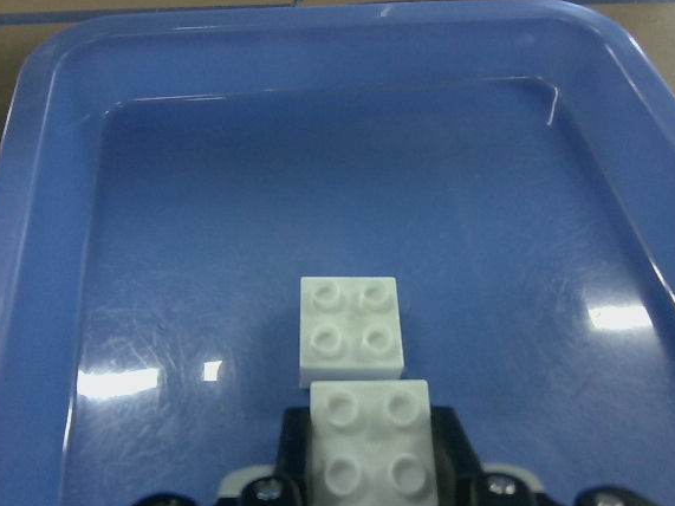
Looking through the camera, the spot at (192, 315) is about 7.7 inches away.
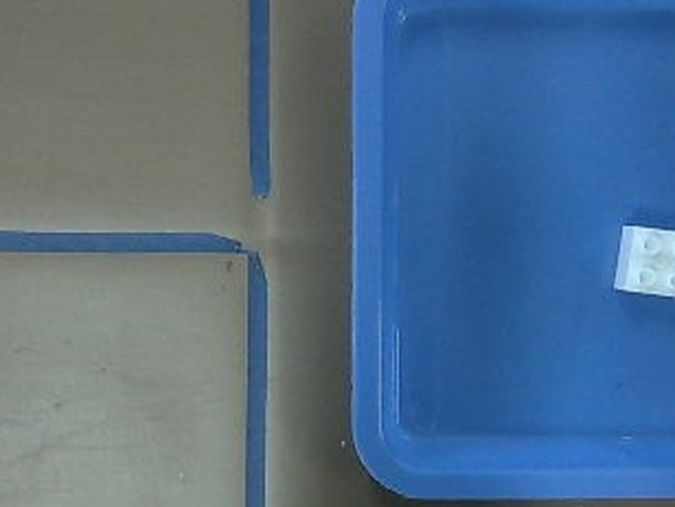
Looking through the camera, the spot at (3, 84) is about 20.2 inches away.
